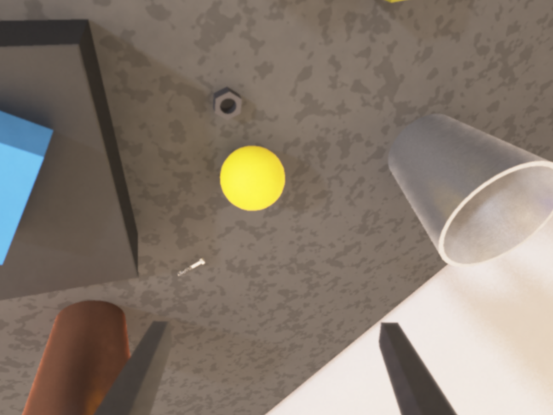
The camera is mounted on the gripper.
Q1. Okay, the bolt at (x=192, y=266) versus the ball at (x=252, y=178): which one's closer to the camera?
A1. Pretty sure it's the ball.

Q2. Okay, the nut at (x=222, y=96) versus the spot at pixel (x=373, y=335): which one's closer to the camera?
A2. Pretty sure it's the nut at (x=222, y=96).

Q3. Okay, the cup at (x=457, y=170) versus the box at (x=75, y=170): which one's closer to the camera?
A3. Pretty sure it's the box.

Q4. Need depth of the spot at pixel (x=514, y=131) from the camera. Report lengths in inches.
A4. Roughly 12.9 inches from the viewpoint.

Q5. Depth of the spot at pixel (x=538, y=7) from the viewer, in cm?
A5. It's roughly 25.7 centimetres from the lens.

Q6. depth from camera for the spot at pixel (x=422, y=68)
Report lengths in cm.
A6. About 26.2 centimetres.

